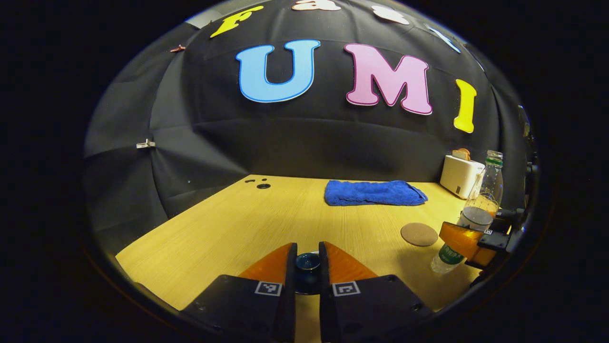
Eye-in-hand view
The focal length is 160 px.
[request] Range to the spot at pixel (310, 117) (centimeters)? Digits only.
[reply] 53.2
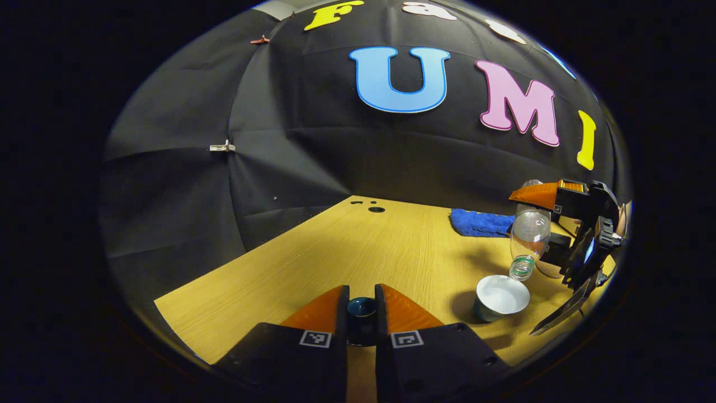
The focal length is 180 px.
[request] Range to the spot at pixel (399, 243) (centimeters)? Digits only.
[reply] 39.1
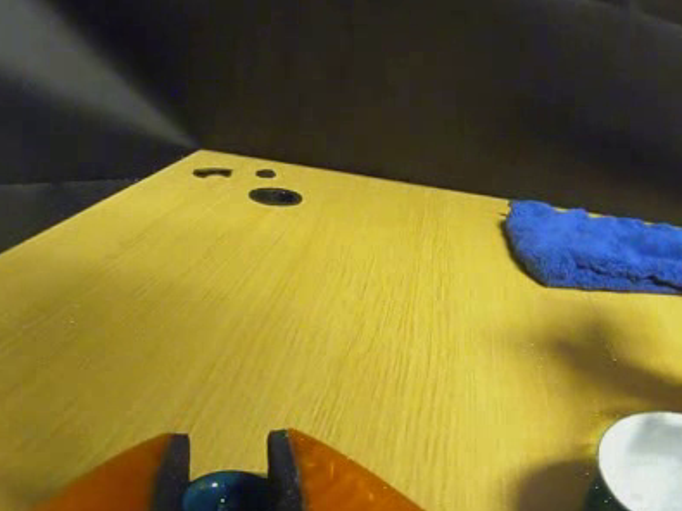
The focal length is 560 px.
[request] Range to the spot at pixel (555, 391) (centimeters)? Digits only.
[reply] 31.3
